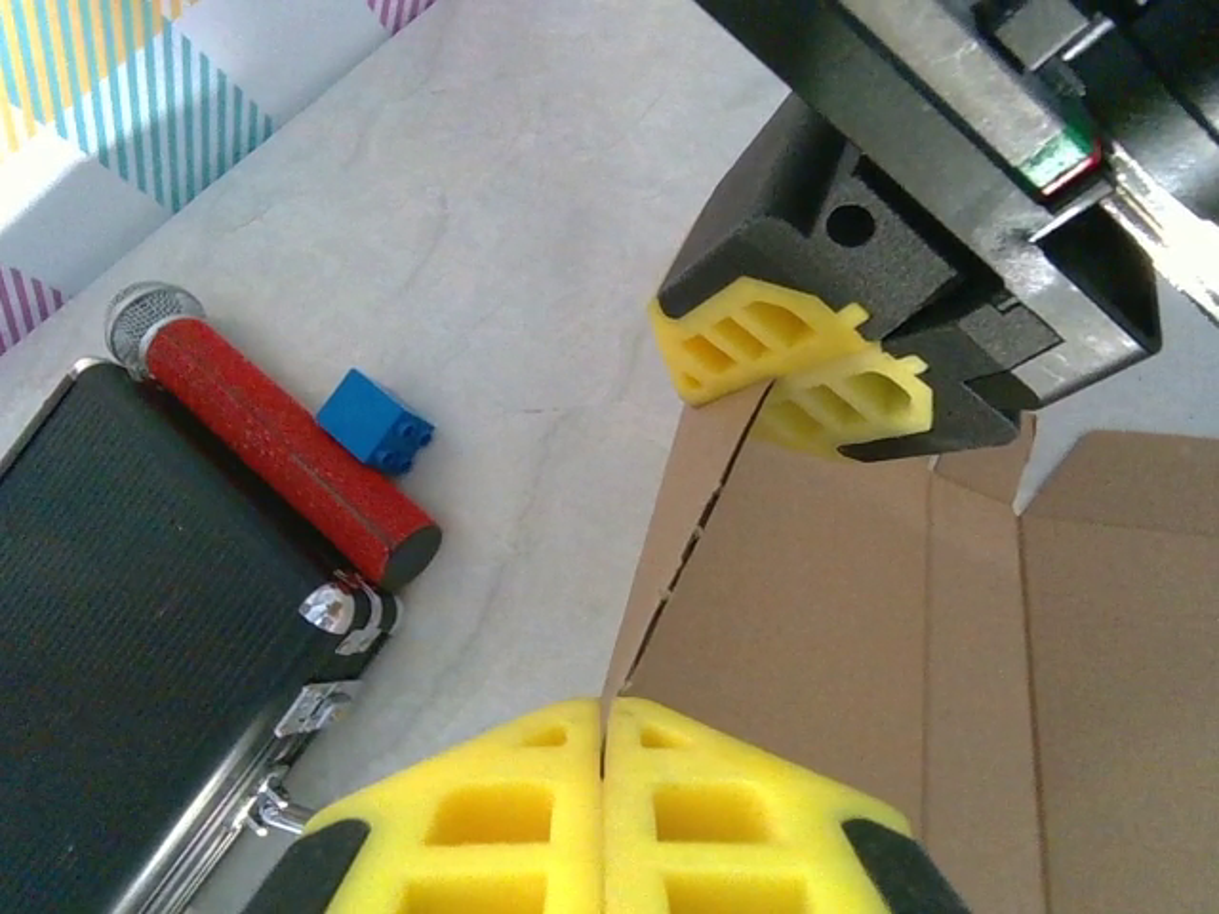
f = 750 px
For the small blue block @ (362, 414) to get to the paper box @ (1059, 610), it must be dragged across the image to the right.
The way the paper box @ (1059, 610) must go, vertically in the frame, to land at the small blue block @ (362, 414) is up.
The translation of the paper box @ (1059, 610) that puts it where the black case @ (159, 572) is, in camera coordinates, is 36 centimetres to the left, 0 centimetres up and 6 centimetres forward.
